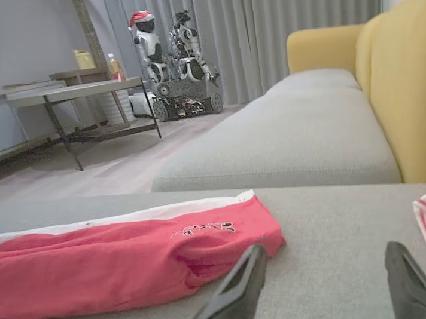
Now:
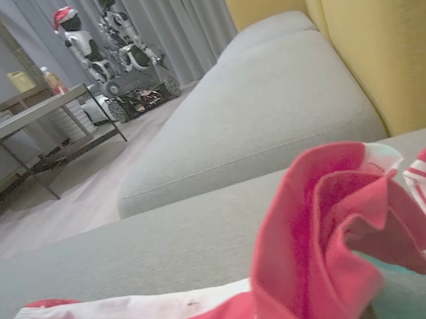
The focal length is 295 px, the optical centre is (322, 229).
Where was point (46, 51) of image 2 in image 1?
[114, 42]
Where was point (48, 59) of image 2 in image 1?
[114, 49]
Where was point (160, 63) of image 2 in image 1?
[212, 80]
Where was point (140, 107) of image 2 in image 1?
[181, 112]
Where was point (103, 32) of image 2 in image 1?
[170, 40]
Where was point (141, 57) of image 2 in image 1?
[197, 70]
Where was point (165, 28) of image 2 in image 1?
[226, 53]
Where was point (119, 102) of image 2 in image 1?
[165, 103]
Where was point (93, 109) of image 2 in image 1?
[139, 101]
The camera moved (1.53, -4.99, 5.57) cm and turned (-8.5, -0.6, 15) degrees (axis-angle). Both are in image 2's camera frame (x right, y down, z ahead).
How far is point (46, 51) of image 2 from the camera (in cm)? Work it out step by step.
In image 1: (114, 42)
Lens distortion: too large to triangulate
Estimated depth ≈ 282.1 cm
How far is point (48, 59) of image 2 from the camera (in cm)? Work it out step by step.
In image 1: (114, 49)
Lens distortion: too large to triangulate
Estimated depth ≈ 282.5 cm
